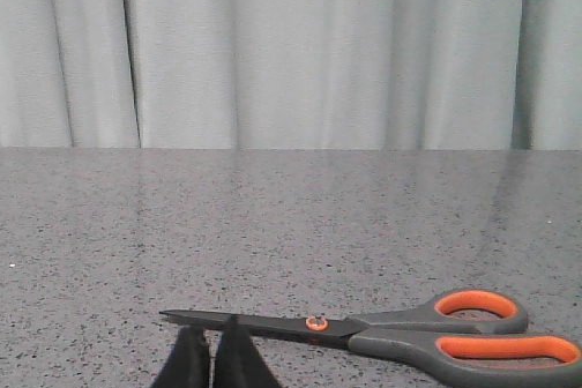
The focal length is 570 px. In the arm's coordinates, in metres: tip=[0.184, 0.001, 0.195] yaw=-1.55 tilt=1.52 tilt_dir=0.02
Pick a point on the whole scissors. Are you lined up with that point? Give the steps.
Whole scissors: at (397, 333)
Spot straight below the gripper: below the picture
Offset right in the picture ≈ 0.094 m
Offset up in the picture ≈ 0.135 m
Picture right, in the arm's axes = (cos(yaw), sin(yaw)) = (cos(-1.55), sin(-1.55)) = (0.021, -1.000)
Picture up, in the arm's axes = (-sin(yaw), cos(yaw)) = (1.000, 0.021)
Move = offset right * picture right + offset up * picture up = 0.094 * (0.021, -1.000) + 0.135 * (1.000, 0.021) = (0.137, -0.091) m
Target = tip + move = (0.184, 0.001) + (0.137, -0.091) = (0.321, -0.090) m
Length of the move = sqrt(0.137^2 + (-0.091)^2) = 0.164 m
Lined up (within 0.02 m)? 0.164 >= 0.02, so no
